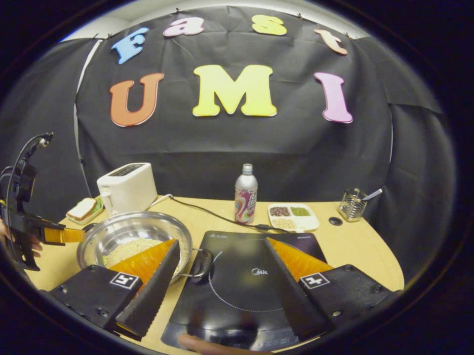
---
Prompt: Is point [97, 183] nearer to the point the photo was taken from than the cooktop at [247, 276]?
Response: no

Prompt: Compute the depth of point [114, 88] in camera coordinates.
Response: Roughly 53.4 centimeters from the viewpoint.

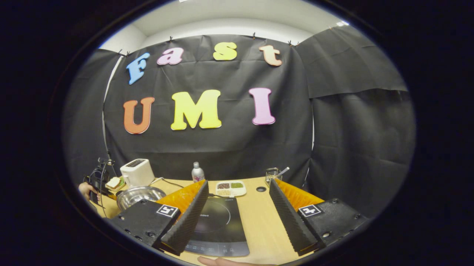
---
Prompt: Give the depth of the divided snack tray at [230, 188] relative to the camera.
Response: Depth: 58.4 centimeters.

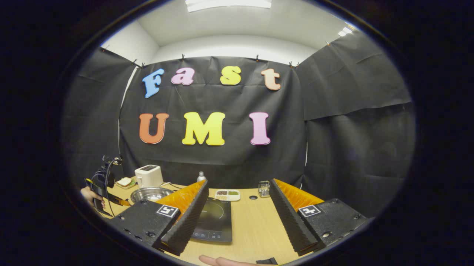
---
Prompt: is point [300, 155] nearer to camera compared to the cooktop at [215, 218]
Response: no

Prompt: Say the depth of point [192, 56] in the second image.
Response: Estimated at 74.1 centimeters.

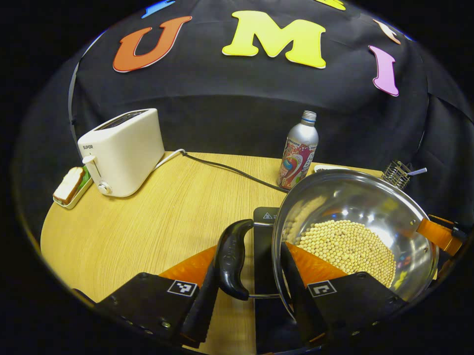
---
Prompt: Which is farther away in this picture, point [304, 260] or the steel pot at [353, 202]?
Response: The steel pot at [353, 202] is further away.

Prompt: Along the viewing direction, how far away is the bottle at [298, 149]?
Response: The camera is 26.3 centimeters from the bottle at [298, 149].

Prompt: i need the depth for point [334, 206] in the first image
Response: 55.5 centimeters from the camera.

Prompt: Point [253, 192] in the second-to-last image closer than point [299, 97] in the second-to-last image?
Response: yes

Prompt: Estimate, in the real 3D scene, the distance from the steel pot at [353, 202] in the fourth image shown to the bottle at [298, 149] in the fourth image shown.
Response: Close to 14.4 centimeters.

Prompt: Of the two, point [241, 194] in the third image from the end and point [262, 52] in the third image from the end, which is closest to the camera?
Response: That's point [241, 194] in the third image from the end.

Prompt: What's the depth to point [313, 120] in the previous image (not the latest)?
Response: Roughly 86.2 centimeters.

